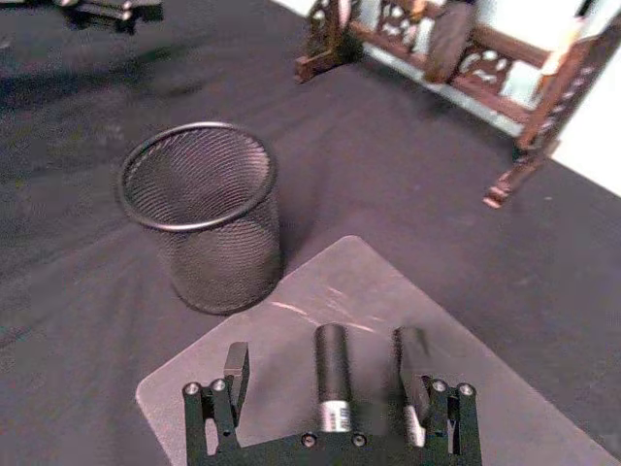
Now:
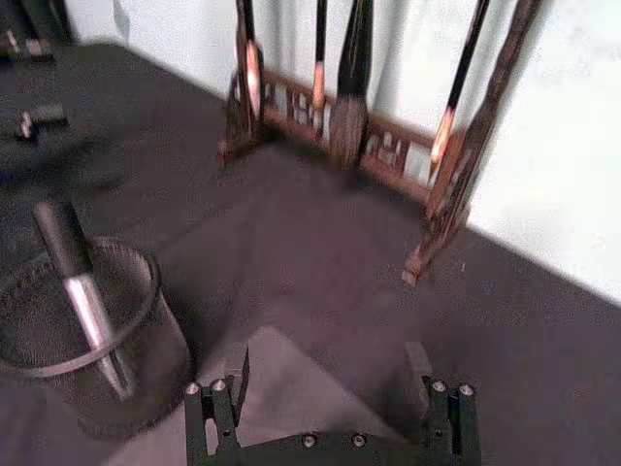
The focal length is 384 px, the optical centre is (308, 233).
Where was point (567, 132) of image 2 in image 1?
out of view
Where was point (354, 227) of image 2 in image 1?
[435, 150]
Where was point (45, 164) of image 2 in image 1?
[125, 66]
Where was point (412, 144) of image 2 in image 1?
[518, 62]
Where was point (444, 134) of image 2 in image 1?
[567, 45]
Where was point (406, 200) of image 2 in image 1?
[489, 128]
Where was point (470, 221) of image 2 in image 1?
[558, 154]
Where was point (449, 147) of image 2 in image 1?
[570, 59]
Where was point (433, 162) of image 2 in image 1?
[544, 78]
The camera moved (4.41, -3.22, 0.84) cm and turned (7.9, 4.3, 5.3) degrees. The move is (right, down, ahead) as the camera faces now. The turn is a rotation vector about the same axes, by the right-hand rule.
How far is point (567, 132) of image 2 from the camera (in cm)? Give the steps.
Match in image 1: out of view, so can't triangulate
Depth ≈ 27.7 cm
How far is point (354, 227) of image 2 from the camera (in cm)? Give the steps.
Match in image 1: (435, 150)
Lens distortion: small
Without the rotation = (435, 150) rotated by (-7.9, -4.3, -5.3) degrees = (396, 196)
Disparity in x = 396 - 354 = 42 px
Pixels from centre = 396 - 308 = 88 px
Depth = (focal length · move right - pixels from centre · move ahead) / disparity = (384 · 4.41 - 88 · 0.84) / 42 = (1693.44 - 73.92) / 42 = 1619.52 / 42 = 38.6 cm
